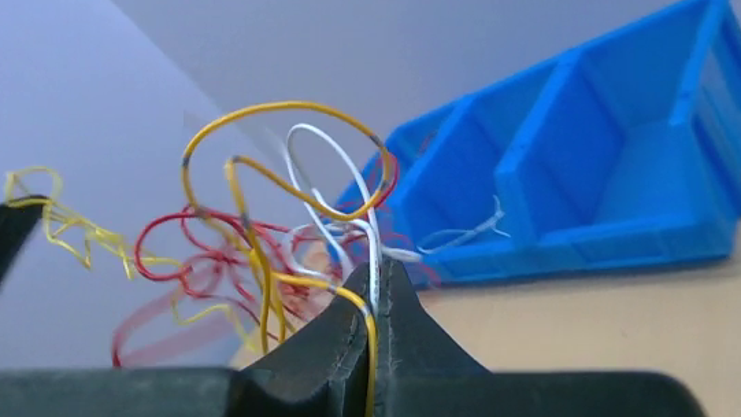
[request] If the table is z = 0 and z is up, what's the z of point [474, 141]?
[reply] 7.8 centimeters
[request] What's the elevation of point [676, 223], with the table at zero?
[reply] 5.4 centimeters
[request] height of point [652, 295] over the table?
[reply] 0.0 centimeters
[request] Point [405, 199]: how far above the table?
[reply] 10.5 centimeters
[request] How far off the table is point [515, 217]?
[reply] 7.6 centimeters
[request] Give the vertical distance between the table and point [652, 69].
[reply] 6.1 centimeters
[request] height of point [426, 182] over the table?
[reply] 9.7 centimeters
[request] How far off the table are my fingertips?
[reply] 23.9 centimeters
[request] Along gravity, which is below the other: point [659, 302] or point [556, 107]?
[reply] Point [659, 302]
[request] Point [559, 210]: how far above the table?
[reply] 5.2 centimeters
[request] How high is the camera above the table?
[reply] 30.2 centimeters
